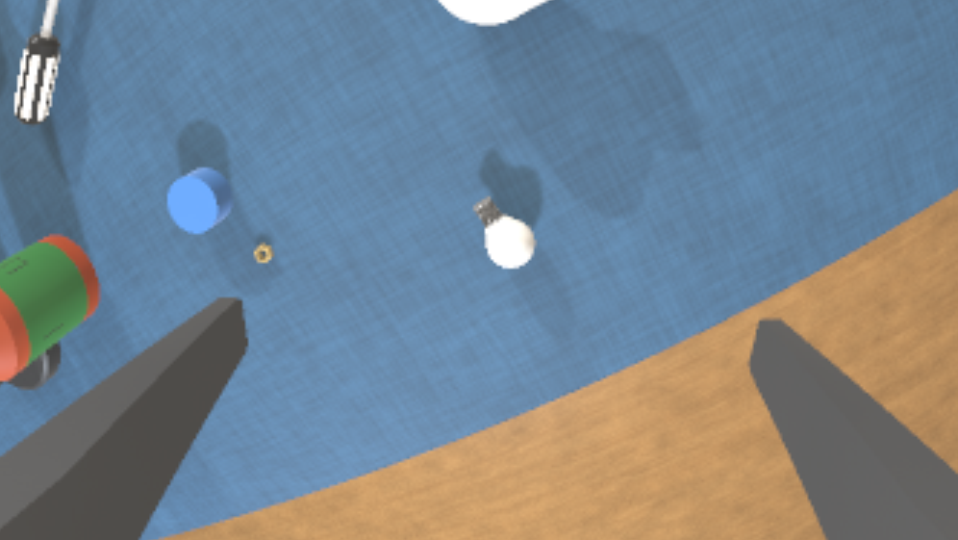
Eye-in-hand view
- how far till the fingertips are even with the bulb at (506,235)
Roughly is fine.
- 0.21 m.
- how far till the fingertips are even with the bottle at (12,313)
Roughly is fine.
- 0.15 m.
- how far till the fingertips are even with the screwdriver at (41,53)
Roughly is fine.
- 0.22 m.
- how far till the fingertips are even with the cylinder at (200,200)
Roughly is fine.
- 0.21 m.
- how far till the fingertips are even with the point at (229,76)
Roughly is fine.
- 0.24 m.
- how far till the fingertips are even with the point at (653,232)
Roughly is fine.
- 0.23 m.
